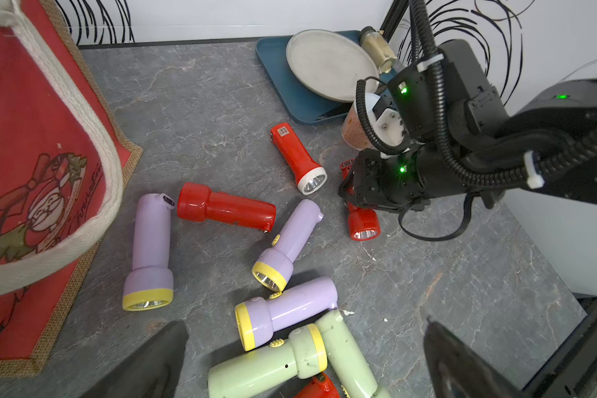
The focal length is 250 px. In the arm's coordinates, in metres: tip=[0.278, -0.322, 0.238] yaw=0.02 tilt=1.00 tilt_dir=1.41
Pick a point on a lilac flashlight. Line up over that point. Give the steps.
Lilac flashlight: at (264, 317)
Going straight down, the gripper lands at: (254, 334)
Gap right in the picture ≈ 0.008 m
Gap up in the picture ≈ 0.015 m
Picture right, in the arm's axes = (cos(yaw), sin(yaw)) = (cos(0.02), sin(0.02)) = (1.000, 0.020)
Picture up, in the arm's axes = (-sin(yaw), cos(yaw)) = (-0.020, 1.000)
Move = gap right * picture right + gap up * picture up = 0.008 * (1.000, 0.020) + 0.015 * (-0.020, 1.000) = (0.008, 0.015) m
Target = tip + move = (0.278, -0.322) + (0.008, 0.015) = (0.286, -0.307) m
Length of the move = sqrt(0.008^2 + 0.015^2) = 0.017 m
Lined up to begin with (within 0.02 m)? 0.017 < 0.02, so yes
